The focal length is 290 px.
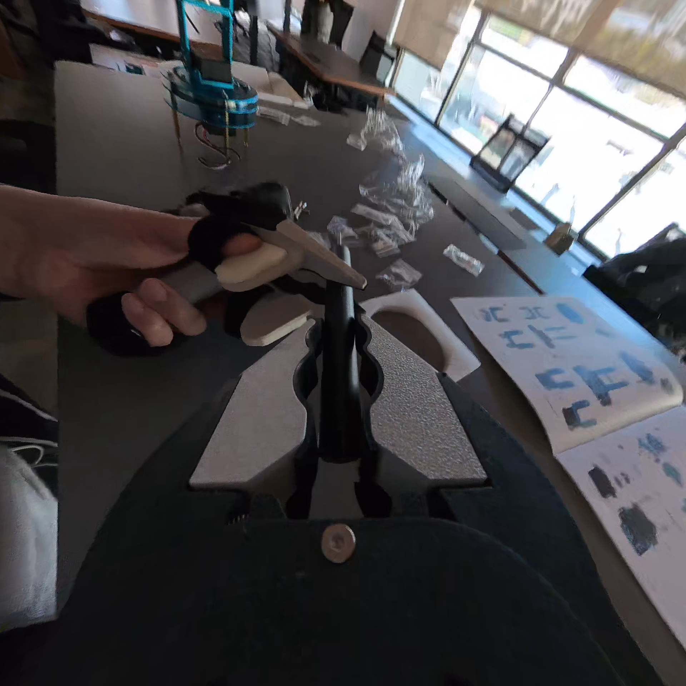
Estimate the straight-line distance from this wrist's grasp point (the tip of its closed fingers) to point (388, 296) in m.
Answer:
0.188

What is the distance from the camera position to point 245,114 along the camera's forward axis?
0.394 m

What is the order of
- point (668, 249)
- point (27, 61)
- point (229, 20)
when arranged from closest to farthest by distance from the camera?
point (229, 20)
point (668, 249)
point (27, 61)

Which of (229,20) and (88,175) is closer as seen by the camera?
(88,175)

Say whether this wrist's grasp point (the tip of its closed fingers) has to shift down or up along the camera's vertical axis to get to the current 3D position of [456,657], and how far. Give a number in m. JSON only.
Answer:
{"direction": "down", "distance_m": 0.055}

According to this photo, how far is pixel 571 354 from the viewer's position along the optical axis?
36.8 centimetres

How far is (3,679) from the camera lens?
0.521 feet

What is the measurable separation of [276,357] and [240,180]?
15.68 inches

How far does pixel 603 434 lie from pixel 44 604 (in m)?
0.493

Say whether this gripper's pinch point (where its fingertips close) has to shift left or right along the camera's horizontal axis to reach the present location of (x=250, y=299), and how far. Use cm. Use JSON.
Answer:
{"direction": "left", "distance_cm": 6.3}

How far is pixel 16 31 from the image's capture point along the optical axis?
2.562 meters

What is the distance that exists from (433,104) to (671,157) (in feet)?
9.185

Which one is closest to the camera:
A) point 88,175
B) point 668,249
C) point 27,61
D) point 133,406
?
point 133,406

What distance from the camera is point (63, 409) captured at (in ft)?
0.598

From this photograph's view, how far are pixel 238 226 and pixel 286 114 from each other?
1.917 feet

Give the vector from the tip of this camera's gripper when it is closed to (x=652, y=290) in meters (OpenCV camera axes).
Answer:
(1.618, -0.260, 1.351)

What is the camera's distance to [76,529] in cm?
15.2

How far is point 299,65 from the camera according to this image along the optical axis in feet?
8.090

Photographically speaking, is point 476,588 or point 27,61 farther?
point 27,61

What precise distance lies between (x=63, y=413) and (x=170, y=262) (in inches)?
4.60

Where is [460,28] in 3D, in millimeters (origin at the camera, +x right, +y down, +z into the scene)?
(1380, -3683, 3373)

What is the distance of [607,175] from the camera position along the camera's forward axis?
8.735ft

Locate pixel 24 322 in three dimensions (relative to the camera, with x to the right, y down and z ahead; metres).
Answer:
(-1.299, -0.085, 1.173)

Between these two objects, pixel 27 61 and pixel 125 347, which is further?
pixel 27 61

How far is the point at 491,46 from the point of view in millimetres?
3191

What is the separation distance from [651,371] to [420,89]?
517.6 centimetres

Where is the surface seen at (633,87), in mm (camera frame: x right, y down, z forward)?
(2431, -2138, 2411)
